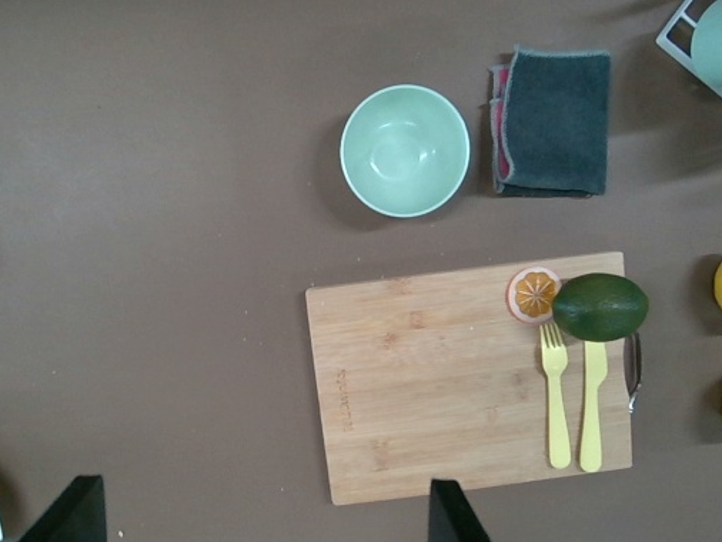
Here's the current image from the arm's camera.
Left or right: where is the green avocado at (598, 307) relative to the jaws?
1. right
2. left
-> 1
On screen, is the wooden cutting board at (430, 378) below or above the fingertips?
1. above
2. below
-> 1
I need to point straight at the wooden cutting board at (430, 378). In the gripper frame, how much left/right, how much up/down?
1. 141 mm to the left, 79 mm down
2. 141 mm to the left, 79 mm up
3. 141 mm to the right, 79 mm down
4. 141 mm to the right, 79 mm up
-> 3
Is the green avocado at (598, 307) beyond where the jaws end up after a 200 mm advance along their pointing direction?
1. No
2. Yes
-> 2
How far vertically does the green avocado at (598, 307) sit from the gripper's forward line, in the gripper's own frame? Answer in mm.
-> 5 mm up
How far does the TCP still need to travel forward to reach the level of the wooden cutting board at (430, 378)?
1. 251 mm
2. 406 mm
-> 2
